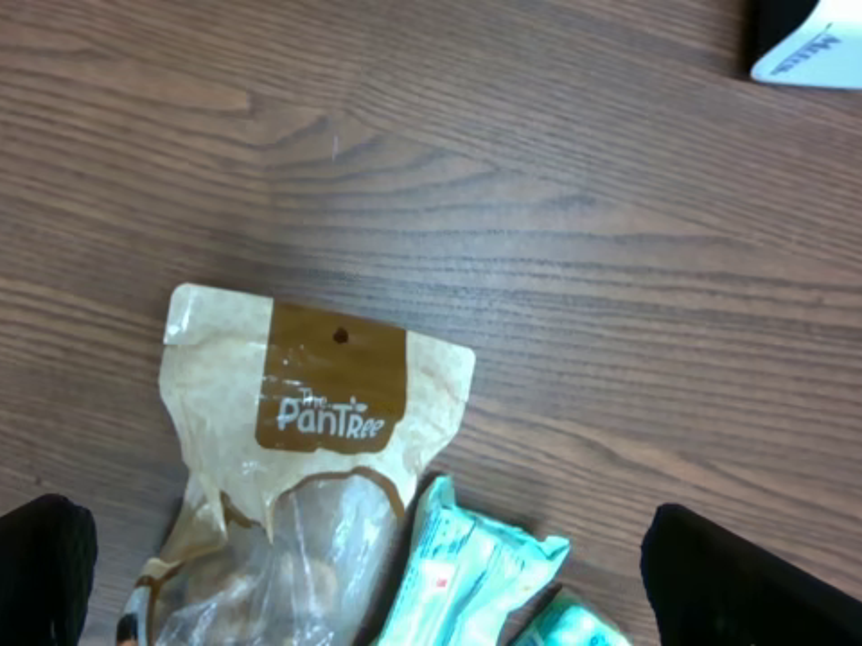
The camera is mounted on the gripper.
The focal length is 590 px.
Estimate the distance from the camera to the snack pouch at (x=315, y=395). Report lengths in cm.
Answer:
25.2 cm
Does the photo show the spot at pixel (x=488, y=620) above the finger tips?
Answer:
no
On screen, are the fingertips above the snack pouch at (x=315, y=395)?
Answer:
no
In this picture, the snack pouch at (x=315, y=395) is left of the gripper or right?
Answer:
left
